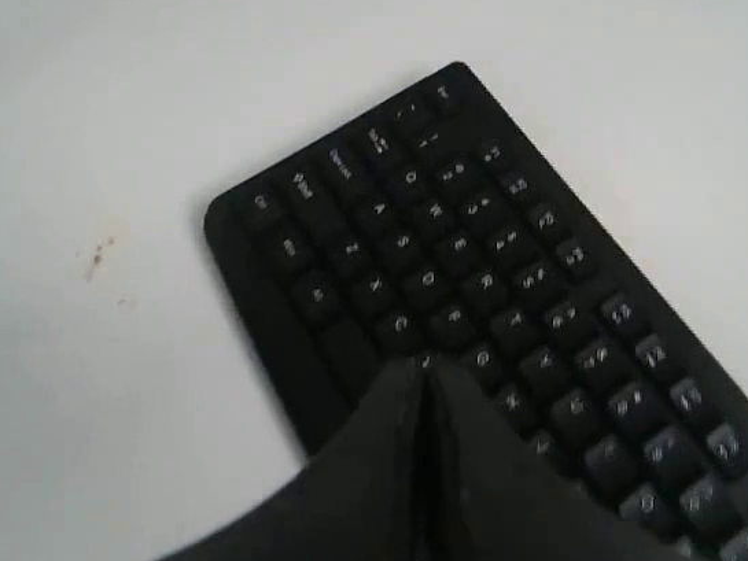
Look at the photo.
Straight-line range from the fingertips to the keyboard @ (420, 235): 16.4cm.
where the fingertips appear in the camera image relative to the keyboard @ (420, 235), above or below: Below.
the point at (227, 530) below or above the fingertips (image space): Below.
